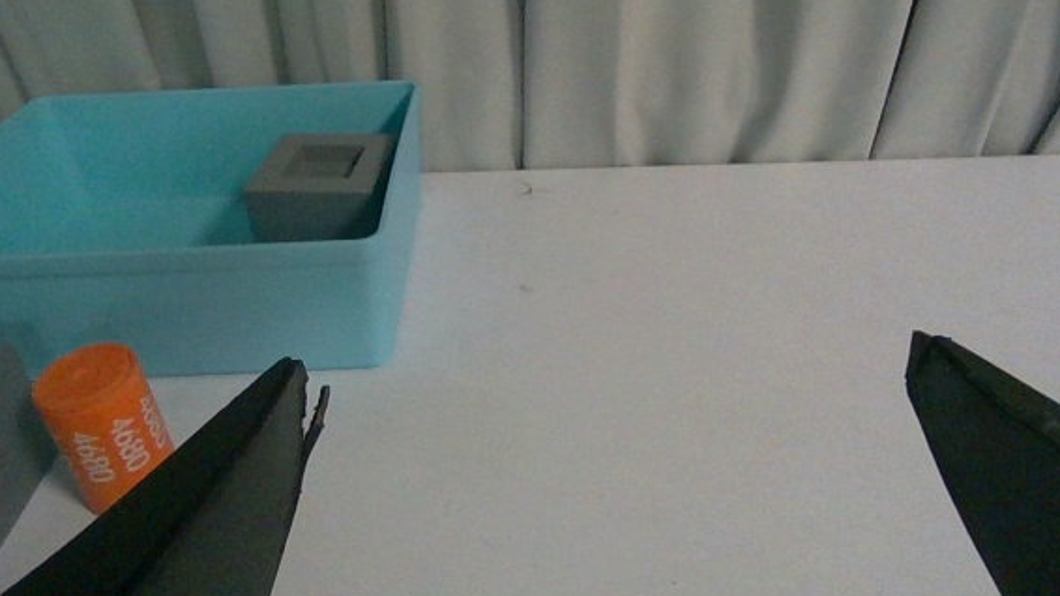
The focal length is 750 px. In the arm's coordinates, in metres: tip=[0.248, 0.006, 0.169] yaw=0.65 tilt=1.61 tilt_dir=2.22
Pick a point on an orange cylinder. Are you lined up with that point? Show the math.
Orange cylinder: at (94, 398)
Going straight down, the gripper lands: below the picture
Offset right in the picture ≈ -0.214 m
Offset up in the picture ≈ 0.186 m
Picture right, in the arm's axes = (cos(yaw), sin(yaw)) = (cos(0.65), sin(0.65)) = (0.796, 0.605)
Picture up, in the arm's axes = (-sin(yaw), cos(yaw)) = (-0.605, 0.796)
Move = offset right × picture right + offset up × picture up = -0.214 × (0.796, 0.605) + 0.186 × (-0.605, 0.796) = (-0.283, 0.019) m
Goal = tip + move = (0.248, 0.006) + (-0.283, 0.019) = (-0.035, 0.025) m
Length of the move = √((-0.283)² + 0.019²) = 0.284 m
Lined up (within 0.02 m)? 0.284 ≥ 0.02, so no
